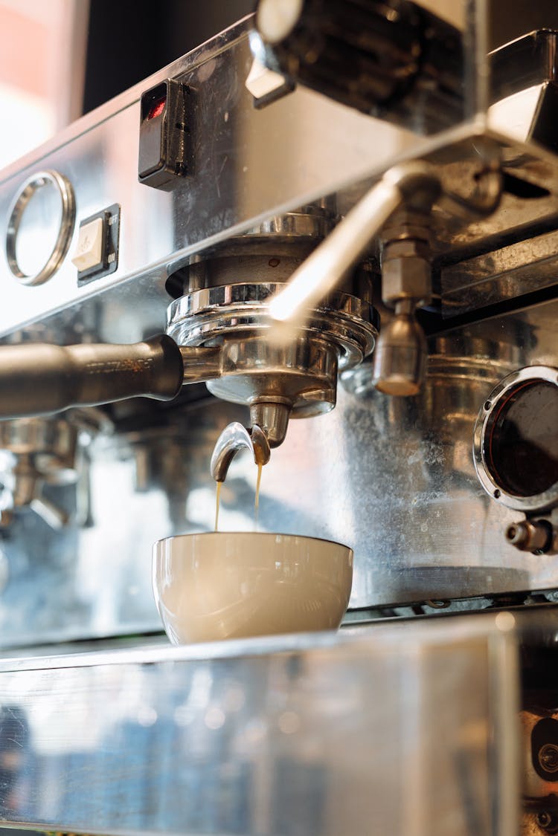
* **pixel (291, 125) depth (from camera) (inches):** 25.2
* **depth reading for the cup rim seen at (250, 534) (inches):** 26.8
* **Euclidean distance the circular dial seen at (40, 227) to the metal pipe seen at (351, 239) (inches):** 10.2
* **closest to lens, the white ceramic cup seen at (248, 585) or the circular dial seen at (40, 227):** white ceramic cup
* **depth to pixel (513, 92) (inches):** 26.5
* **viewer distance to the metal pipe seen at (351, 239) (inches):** 23.3
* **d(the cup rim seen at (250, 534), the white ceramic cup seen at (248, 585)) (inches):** 0.9
